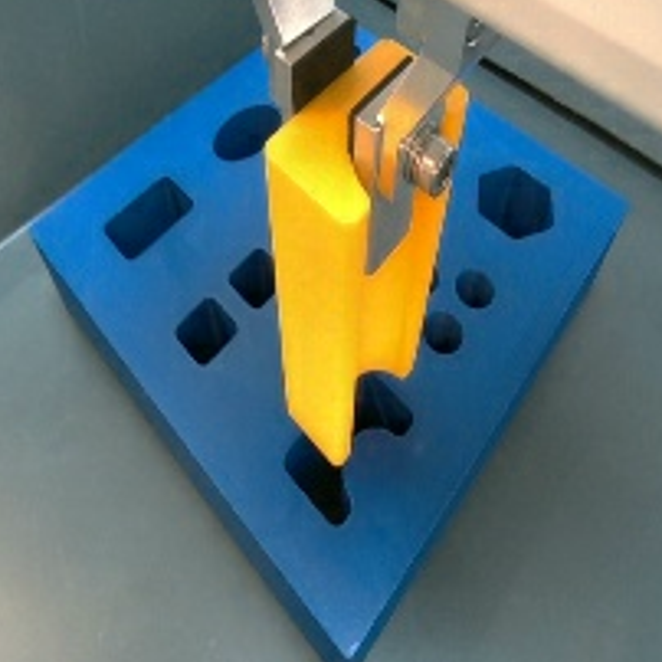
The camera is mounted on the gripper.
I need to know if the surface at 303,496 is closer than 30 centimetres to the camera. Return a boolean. True
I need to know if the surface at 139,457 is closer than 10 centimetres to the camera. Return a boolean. False
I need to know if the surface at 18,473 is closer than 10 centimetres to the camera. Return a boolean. False
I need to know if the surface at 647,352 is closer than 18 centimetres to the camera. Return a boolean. False
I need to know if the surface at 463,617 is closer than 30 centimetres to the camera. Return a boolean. True
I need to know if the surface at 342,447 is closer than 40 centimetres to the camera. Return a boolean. True
